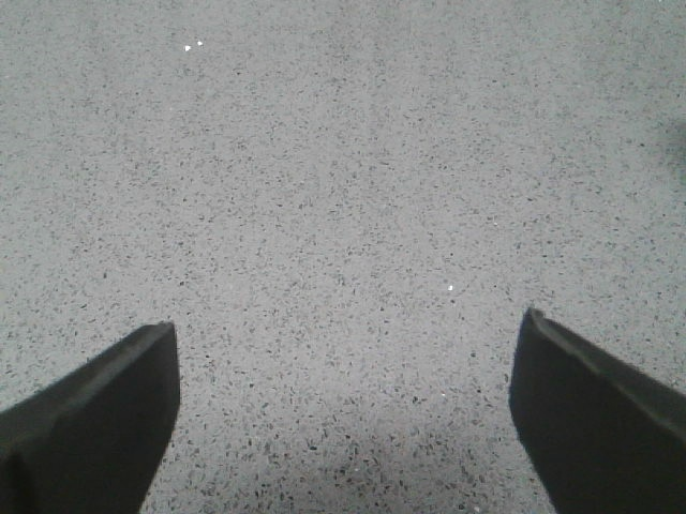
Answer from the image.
Is the point at (465, 429) nearer to the camera than the point at (630, 92), or the other way round? -> point at (465, 429)
How far from the camera would you say the point at (115, 87) is in cm? Digits only. -> 42.5
Is the distance from the camera to the point at (466, 38) smaller than the distance from the camera to the point at (61, 243)? (Y/N) -> N
Please report the distance between the lens and the point at (217, 337). Give it in cm. Digits only. -> 29.7
Between the point at (547, 263) and the point at (466, 38), what's the distance in cm? Digits only. -> 22.4
How much distance lies between the point at (217, 337) and the point at (630, 92), point to point in cm? Digits only. -> 34.7
Tell me the distance from the viewpoint to the point at (547, 263). Give it in cm. Digits only. -> 31.6
The point at (61, 243) and the point at (115, 87): distance in cm? Digits only. -> 15.2
